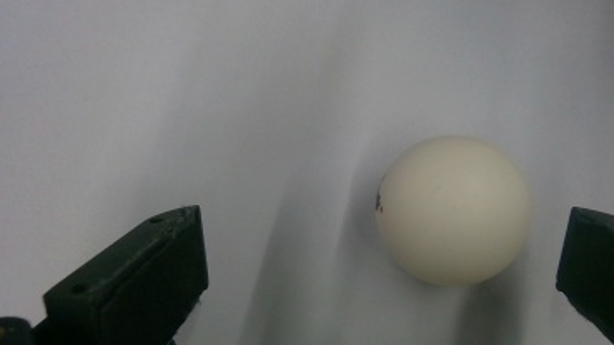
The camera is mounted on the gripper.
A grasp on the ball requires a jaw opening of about 3.9 centimeters.
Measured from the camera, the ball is 8.5 centimeters away.
